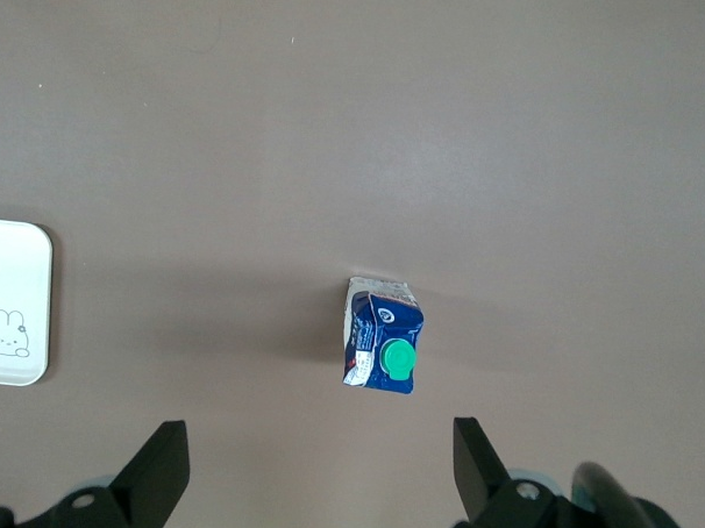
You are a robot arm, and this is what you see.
Prompt: So how far away from us is the carton @ (382, 349) in this picture? Give it in metres. Return JSON.
Response: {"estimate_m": 0.406}

Prompt: If I'm looking through this camera, how far away is the spot at (268, 398)? Give it in metres. Return JSON.
Response: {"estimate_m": 0.617}

Prompt: What's the distance to the spot at (123, 36) from the camera position? Give it in metres. Return JSON.
Response: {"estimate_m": 0.561}

Prompt: Range to the spot at (496, 504)? Give it in metres. Return JSON.
Response: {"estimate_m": 0.104}

Prompt: Find the distance between the carton @ (382, 349) and the spot at (654, 268). Give it in metres. Return JSON.
Response: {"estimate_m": 0.432}

